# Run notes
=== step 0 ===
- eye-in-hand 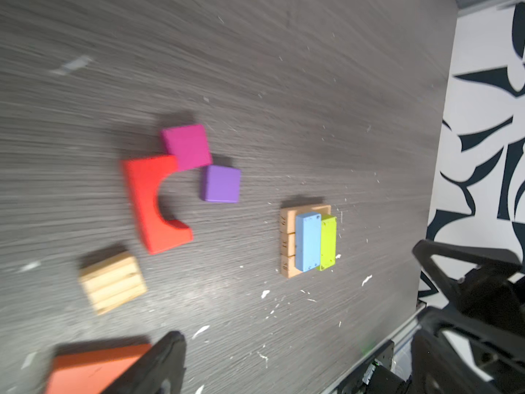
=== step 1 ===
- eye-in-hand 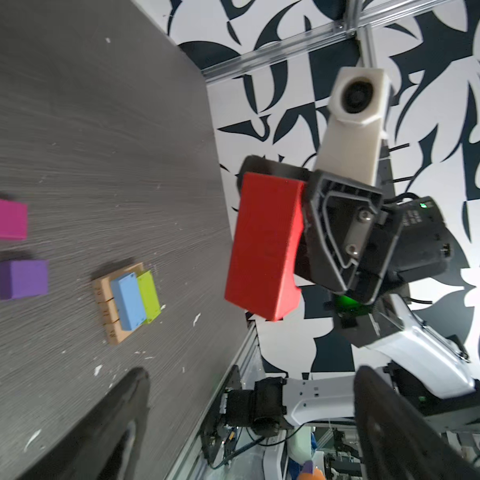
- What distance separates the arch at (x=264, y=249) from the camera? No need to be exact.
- Around 122 mm
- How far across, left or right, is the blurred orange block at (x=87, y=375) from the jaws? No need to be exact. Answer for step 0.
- 139 mm to the left
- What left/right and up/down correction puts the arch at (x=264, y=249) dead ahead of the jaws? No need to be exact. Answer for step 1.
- 9 mm to the right and 25 mm up
